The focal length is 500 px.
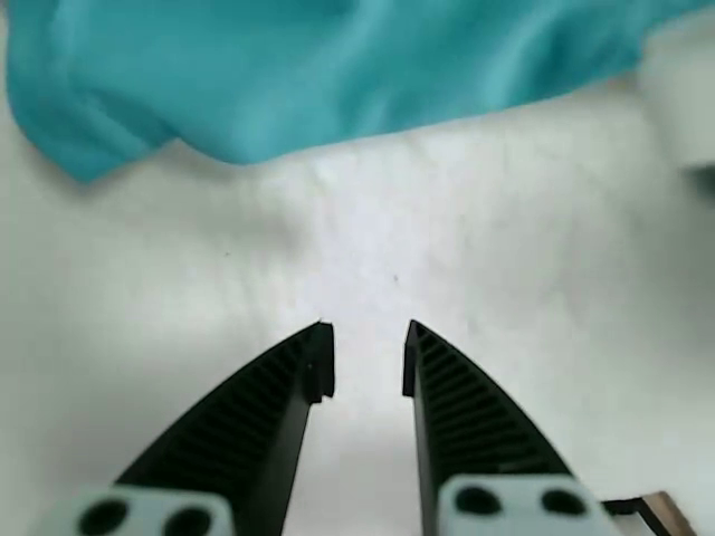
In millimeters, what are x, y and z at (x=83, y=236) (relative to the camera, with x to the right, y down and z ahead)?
(-86, -10, 159)

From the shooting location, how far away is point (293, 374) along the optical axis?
4.37 inches

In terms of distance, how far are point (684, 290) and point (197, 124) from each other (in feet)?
0.516

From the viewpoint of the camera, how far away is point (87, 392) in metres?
0.183

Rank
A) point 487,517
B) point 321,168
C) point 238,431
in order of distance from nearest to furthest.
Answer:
point 487,517 → point 238,431 → point 321,168

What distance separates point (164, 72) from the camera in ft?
0.387

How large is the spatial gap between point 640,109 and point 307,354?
4.52 inches

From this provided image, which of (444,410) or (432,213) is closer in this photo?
(444,410)

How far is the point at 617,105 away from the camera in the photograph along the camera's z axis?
0.467ft

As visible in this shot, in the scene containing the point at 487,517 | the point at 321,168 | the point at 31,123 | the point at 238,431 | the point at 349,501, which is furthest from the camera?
the point at 349,501

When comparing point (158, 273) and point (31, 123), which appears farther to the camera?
point (158, 273)

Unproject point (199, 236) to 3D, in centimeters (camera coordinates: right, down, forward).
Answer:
(-4.9, -1.0, 15.8)

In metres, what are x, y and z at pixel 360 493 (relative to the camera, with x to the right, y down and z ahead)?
(0.002, 0.090, 0.202)

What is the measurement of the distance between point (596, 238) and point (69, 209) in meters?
0.163

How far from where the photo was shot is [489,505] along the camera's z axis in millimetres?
74

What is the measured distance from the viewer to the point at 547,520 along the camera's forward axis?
0.070 meters

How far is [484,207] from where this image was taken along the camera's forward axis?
0.507 ft

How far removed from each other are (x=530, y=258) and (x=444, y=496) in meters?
0.103

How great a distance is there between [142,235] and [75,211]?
2.1cm

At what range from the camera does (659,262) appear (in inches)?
6.35

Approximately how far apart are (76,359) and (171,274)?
50 millimetres

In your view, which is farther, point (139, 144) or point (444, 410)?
point (139, 144)

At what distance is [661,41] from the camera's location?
0.444 feet
